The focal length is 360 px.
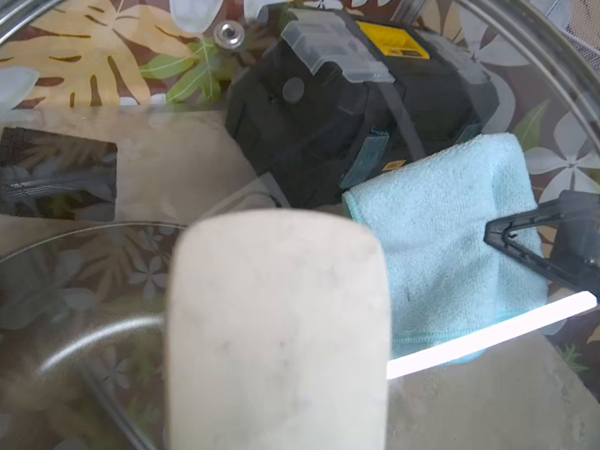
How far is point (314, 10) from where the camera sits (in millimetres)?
472

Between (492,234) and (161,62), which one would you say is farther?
(161,62)

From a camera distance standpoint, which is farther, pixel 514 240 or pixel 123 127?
pixel 123 127

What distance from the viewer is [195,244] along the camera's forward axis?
6.3 centimetres

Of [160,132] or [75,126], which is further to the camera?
[160,132]

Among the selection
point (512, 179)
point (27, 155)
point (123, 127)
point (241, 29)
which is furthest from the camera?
point (241, 29)

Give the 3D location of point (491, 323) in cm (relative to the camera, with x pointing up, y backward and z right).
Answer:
(-7.1, -28.2, 14.4)

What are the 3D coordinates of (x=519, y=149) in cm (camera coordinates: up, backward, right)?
(5.1, -28.0, 16.0)

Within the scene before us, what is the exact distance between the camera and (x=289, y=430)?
0.060 meters

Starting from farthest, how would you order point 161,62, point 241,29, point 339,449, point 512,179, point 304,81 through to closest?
point 241,29 → point 161,62 → point 304,81 → point 512,179 → point 339,449

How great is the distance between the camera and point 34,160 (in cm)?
33.3

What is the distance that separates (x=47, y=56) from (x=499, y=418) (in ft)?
2.262

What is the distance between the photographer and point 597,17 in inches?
21.35

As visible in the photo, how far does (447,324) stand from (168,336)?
267mm

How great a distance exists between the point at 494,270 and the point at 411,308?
6.6 centimetres

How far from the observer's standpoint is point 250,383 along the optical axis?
6.0 centimetres

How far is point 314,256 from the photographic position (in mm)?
65

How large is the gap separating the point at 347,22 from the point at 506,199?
334 mm

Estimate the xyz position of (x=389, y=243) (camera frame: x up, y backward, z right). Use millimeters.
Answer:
(-14, -282, 67)

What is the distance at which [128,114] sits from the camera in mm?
514

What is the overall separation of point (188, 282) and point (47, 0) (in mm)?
140

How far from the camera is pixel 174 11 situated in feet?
1.561

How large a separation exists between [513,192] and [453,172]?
0.046 metres
